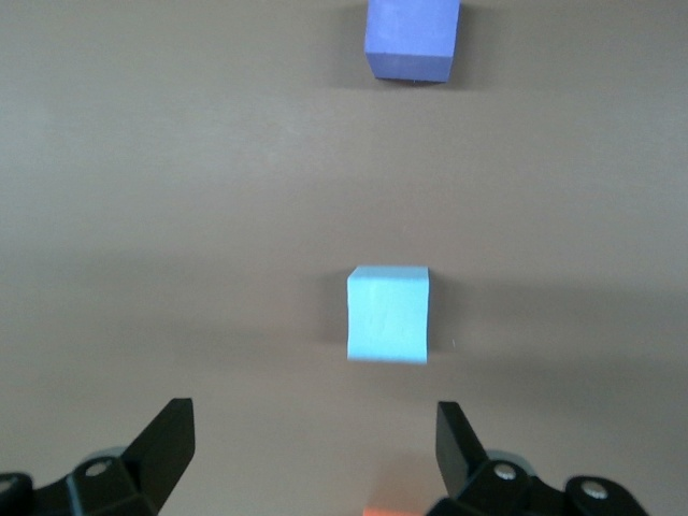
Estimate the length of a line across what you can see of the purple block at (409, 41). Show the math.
Physical span: about 6.1 cm
Endpoints: (364, 41), (456, 41)
Span in the image = 456 - 364 = 92 px
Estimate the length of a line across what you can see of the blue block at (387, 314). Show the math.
Physical span: about 5.8 cm
Endpoints: (347, 314), (428, 314)
Span in the image = 428 - 347 = 81 px
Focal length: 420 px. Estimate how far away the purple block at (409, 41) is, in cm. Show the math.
Distance = focal length * physical span / span in the image = 420 * 6.1 / 92 = 27.8 cm
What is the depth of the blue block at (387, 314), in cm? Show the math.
Distance = focal length * physical span / span in the image = 420 * 5.8 / 81 = 30.1 cm
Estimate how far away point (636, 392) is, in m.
0.339
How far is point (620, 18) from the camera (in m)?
0.305
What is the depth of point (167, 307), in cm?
39.7
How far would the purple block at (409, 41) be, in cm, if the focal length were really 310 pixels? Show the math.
Distance = focal length * physical span / span in the image = 310 * 6.1 / 92 = 20.6 cm
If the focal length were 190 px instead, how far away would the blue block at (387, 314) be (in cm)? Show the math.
Distance = focal length * physical span / span in the image = 190 * 5.8 / 81 = 13.6 cm
